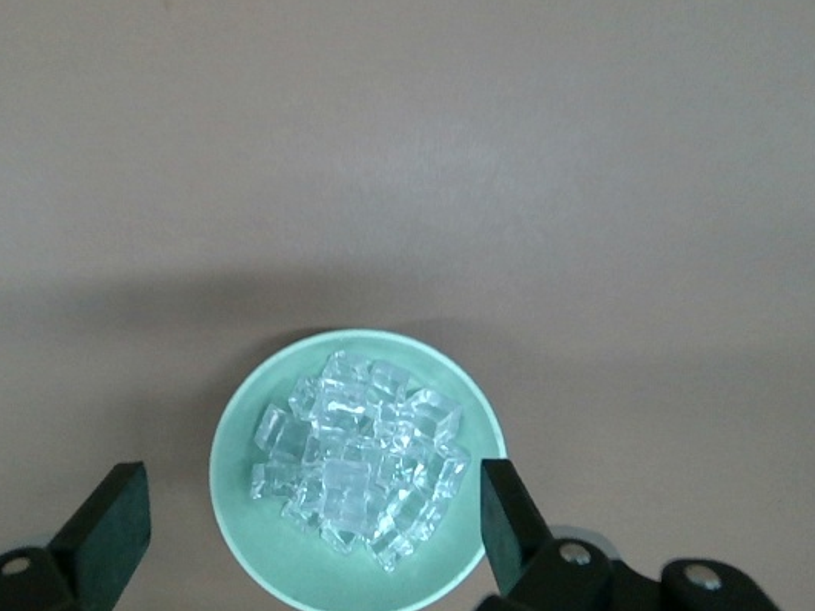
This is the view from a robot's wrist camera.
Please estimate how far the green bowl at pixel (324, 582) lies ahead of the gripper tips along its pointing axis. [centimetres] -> 11.1 cm.
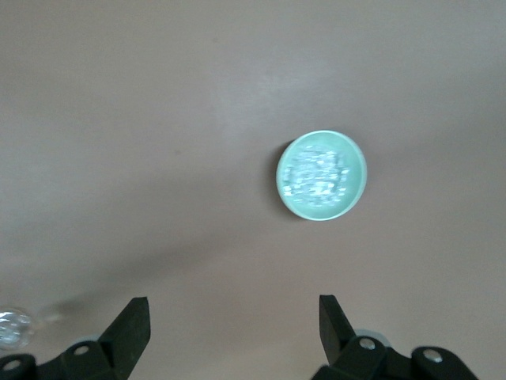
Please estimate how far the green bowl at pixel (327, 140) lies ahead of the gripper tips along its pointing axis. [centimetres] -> 32.1 cm.
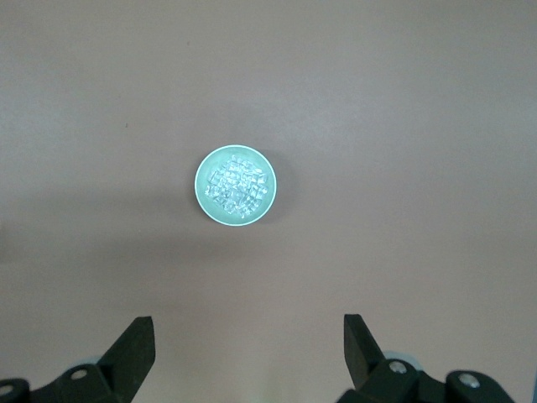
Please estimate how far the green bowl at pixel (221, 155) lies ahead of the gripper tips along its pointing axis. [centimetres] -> 40.3 cm.
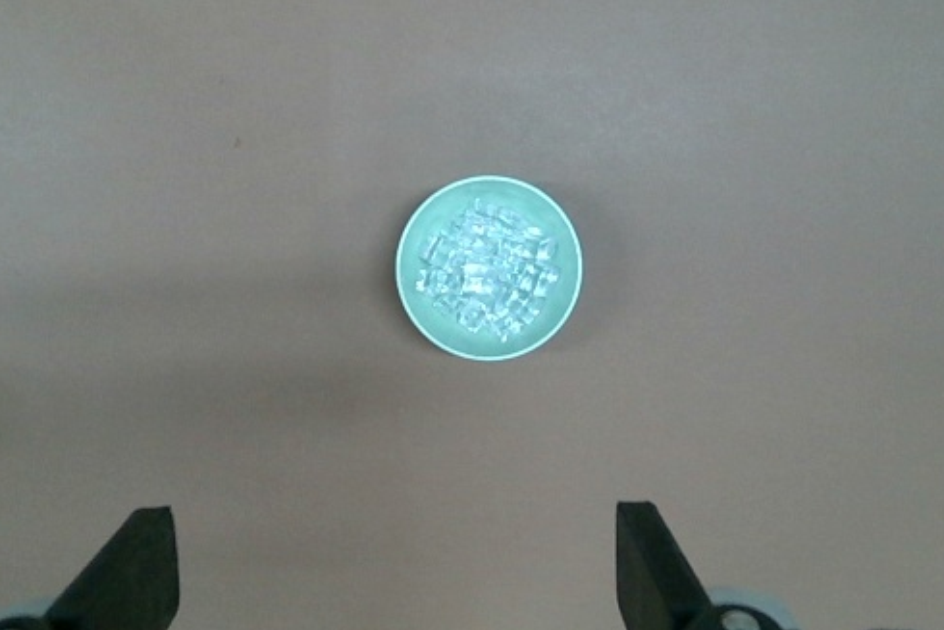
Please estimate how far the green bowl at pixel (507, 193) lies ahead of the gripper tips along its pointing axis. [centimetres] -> 40.3 cm.
